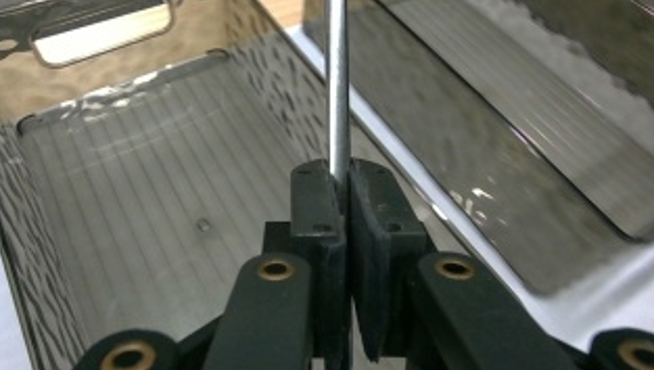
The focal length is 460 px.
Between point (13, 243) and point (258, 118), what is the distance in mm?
164

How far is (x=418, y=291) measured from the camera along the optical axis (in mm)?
71

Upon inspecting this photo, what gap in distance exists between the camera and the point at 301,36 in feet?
1.146

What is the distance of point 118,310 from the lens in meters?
0.222

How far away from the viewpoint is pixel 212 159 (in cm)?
27.5

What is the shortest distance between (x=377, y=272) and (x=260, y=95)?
24.3 centimetres

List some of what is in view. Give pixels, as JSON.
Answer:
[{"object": "chopstick", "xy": [335, 40]}]

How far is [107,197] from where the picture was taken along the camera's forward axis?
25.3 centimetres

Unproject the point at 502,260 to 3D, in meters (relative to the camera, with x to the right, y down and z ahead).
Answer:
(0.098, 0.042, 0.263)

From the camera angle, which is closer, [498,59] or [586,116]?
[586,116]

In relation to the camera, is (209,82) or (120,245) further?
(209,82)

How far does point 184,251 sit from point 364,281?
0.180 m

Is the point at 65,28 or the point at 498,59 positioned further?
the point at 498,59

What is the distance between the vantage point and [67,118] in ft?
0.918

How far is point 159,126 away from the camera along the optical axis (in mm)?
284

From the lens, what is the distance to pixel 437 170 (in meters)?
0.278

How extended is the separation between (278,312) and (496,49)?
1.158ft

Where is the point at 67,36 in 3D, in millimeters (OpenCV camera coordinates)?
(-157, -90, 261)
